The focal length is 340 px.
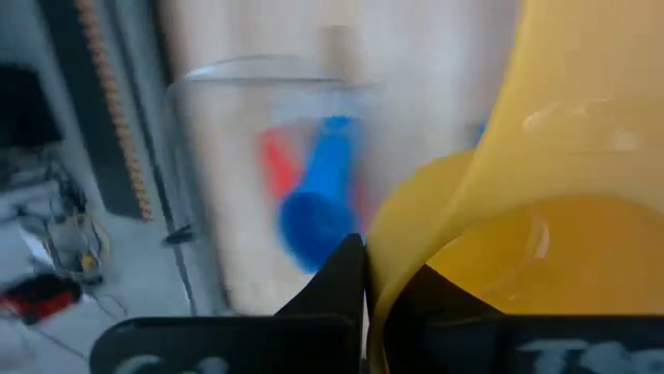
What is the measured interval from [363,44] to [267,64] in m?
0.10

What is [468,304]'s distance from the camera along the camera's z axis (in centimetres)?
6.1

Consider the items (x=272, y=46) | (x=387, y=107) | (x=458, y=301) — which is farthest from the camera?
(x=272, y=46)

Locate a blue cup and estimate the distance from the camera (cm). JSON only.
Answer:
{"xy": [315, 208], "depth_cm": 33.8}

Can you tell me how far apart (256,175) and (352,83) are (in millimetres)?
159

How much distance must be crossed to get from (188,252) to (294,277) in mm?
173

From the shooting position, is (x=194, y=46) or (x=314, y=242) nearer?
(x=314, y=242)

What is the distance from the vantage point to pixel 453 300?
0.206 feet

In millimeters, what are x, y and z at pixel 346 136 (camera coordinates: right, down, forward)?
(10, -51, 314)

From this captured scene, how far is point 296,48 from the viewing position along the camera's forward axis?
0.32 meters

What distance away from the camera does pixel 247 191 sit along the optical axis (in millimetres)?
409

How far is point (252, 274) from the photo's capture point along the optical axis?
45.7 cm

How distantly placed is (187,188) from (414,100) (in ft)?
1.03

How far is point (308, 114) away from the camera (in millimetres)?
334

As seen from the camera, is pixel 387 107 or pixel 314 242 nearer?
pixel 387 107

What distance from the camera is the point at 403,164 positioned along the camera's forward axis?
0.31m

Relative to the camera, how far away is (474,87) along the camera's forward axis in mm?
259

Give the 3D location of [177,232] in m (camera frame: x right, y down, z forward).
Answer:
(-0.220, 0.058, 0.469)
